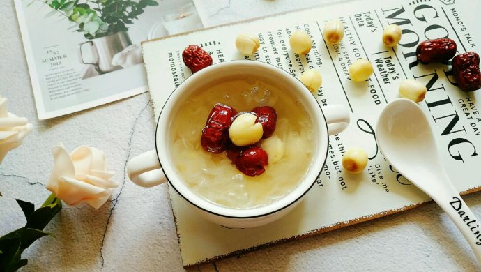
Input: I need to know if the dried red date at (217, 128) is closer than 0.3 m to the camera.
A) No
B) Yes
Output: A
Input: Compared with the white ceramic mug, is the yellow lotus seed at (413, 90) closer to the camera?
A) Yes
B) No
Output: B
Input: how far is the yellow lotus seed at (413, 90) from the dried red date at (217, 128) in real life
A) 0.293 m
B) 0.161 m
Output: B
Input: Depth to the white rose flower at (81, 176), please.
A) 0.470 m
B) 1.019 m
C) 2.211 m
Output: A
